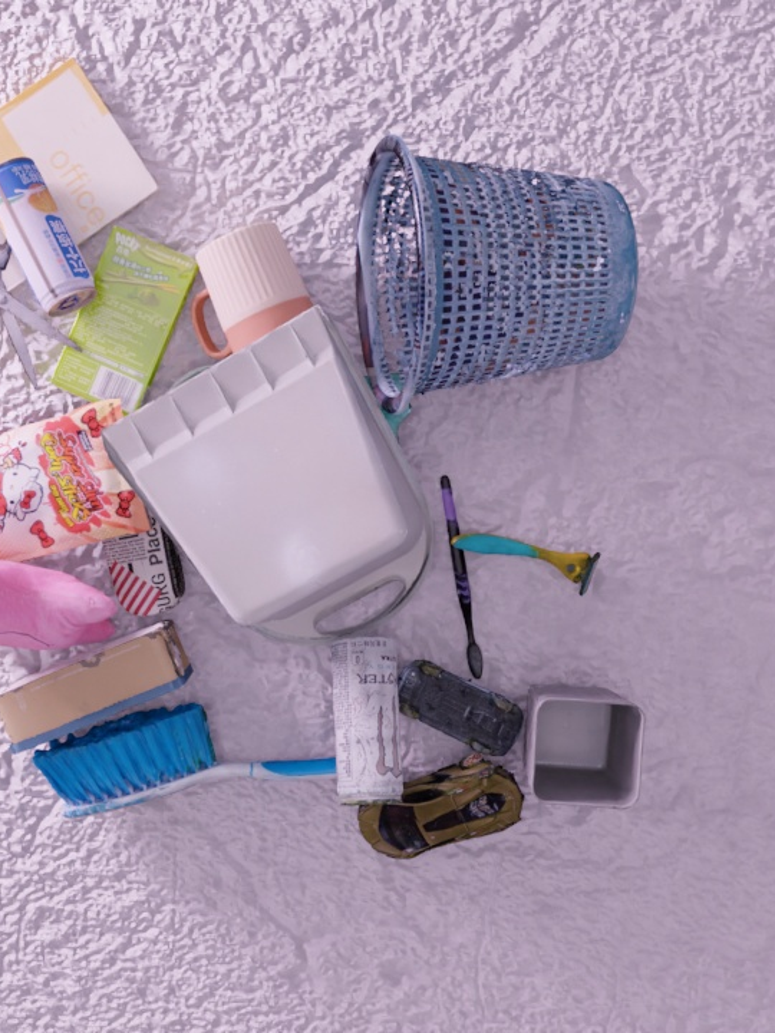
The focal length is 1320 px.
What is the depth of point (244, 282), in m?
1.127
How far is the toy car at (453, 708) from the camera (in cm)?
119.0
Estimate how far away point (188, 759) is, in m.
1.170
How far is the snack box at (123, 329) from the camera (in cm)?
119.5
